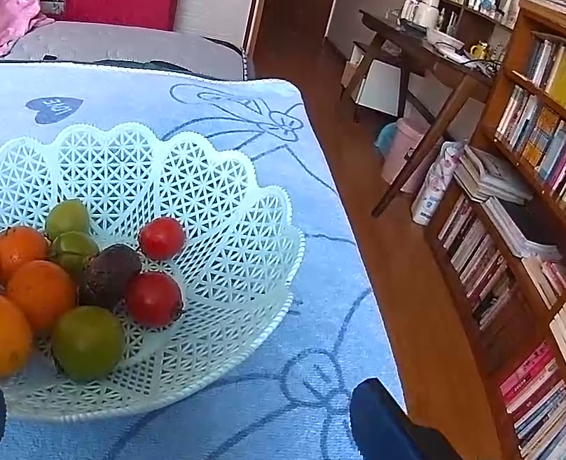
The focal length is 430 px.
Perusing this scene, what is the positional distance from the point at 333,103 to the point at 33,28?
2078 mm

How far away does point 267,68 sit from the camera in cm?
340.2

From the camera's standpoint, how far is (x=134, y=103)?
0.443m

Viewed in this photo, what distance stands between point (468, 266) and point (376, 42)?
5.146 feet

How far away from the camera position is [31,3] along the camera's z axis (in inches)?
67.95

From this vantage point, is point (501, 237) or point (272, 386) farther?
point (501, 237)

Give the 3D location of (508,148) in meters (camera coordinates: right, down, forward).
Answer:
(0.875, -0.314, 1.467)

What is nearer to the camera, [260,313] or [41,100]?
[260,313]

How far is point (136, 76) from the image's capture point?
0.518 metres

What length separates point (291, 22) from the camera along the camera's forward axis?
5044 millimetres

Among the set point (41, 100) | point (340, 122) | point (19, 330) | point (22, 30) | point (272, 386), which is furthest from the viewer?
point (340, 122)

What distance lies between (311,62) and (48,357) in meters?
4.133

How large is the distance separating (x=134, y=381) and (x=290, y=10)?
5.550 metres

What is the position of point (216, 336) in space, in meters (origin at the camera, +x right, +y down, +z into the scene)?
(-0.032, 0.052, 0.204)

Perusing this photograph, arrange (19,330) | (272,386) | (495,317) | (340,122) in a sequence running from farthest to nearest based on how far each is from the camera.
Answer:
(340,122)
(495,317)
(272,386)
(19,330)

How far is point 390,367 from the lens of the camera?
26.0 centimetres

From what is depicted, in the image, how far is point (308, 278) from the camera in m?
0.299

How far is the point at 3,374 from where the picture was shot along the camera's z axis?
14.9cm

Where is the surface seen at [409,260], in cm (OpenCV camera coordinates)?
(52.9, 11.6, 173.6)

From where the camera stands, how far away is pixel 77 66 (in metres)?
0.521

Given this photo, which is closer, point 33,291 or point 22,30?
point 33,291

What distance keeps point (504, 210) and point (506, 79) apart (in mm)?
523

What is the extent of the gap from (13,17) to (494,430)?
2.610 metres
